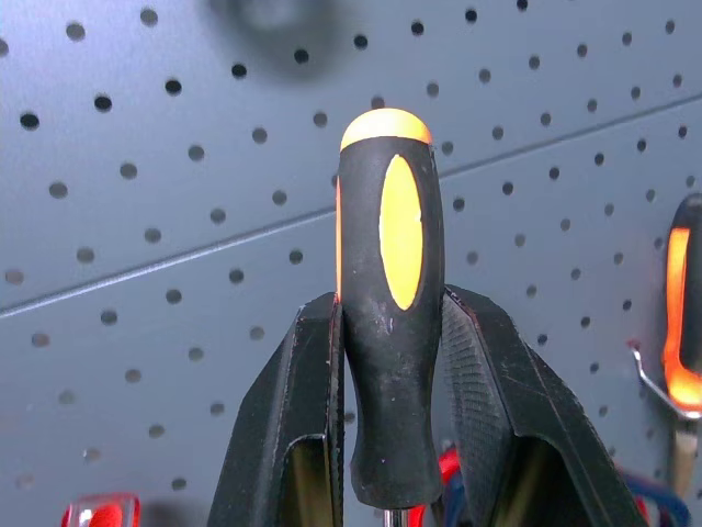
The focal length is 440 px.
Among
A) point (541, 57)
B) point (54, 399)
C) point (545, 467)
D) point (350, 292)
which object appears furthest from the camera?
point (541, 57)

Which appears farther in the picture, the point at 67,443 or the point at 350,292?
the point at 67,443

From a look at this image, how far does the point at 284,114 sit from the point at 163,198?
0.06 meters

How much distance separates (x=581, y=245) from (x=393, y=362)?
0.572ft

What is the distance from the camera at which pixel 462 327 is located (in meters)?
0.09

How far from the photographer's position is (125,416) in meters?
0.18

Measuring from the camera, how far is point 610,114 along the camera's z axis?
219 millimetres

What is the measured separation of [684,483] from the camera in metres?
0.25

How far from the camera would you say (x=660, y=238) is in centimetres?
23.4

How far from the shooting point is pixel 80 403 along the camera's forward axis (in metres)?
0.18

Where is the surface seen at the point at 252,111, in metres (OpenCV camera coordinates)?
(-0.041, -0.065, 0.182)

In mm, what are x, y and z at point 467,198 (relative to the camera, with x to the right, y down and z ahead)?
(56, -32, 206)

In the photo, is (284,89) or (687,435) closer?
(284,89)

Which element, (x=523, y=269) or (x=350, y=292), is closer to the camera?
(x=350, y=292)

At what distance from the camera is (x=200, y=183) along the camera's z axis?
0.592 feet

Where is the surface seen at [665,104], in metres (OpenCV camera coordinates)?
(0.168, -0.085, 0.226)

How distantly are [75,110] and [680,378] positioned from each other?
0.30m

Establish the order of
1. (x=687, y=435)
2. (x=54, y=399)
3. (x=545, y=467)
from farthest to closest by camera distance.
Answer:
(x=687, y=435) → (x=54, y=399) → (x=545, y=467)

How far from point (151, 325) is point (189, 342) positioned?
17 mm

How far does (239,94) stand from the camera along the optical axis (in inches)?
7.07

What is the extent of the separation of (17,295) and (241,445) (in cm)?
15.8

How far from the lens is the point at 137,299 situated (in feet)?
0.59

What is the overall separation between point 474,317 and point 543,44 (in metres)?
0.18
